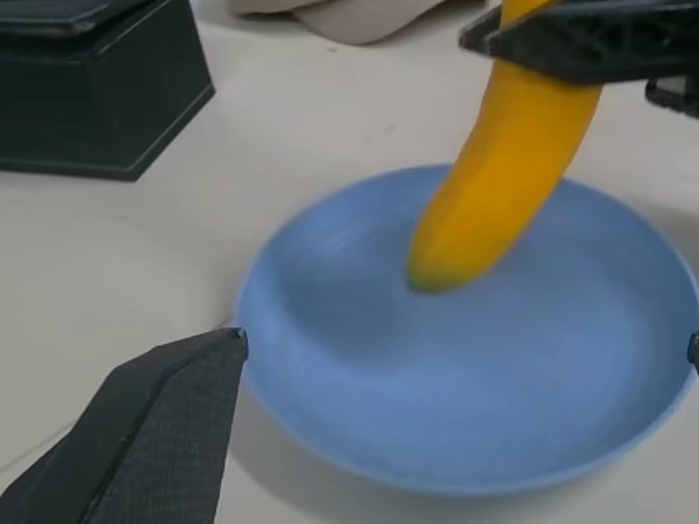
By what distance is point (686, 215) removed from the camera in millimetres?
320

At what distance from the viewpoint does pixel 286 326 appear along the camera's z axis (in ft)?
0.916

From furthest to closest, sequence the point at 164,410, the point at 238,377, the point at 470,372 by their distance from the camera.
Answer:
the point at 470,372, the point at 238,377, the point at 164,410

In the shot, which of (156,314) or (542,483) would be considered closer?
(542,483)

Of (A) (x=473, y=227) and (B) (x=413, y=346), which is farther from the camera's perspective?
(B) (x=413, y=346)

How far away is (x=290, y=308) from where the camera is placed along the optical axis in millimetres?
287

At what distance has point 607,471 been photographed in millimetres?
215

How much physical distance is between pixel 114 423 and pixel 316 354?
202 millimetres

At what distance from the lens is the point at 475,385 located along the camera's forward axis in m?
0.250

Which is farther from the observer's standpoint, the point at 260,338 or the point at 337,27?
the point at 337,27

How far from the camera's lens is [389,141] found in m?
0.415

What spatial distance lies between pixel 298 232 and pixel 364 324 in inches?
2.35

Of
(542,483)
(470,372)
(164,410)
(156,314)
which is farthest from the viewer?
(156,314)

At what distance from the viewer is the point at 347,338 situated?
0.905 ft

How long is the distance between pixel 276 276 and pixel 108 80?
17.6cm

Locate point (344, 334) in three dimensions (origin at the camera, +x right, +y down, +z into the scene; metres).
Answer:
(-0.002, 0.031, 0.277)

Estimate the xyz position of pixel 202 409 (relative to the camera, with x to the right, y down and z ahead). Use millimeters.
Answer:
(-19, 19, 84)

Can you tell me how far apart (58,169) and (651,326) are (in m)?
0.359

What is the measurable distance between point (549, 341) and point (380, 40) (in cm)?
35.6

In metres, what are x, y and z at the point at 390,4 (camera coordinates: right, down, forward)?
(0.035, -0.209, 0.539)

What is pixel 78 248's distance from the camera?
367 millimetres

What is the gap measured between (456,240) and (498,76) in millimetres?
57

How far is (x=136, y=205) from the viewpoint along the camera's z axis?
395mm
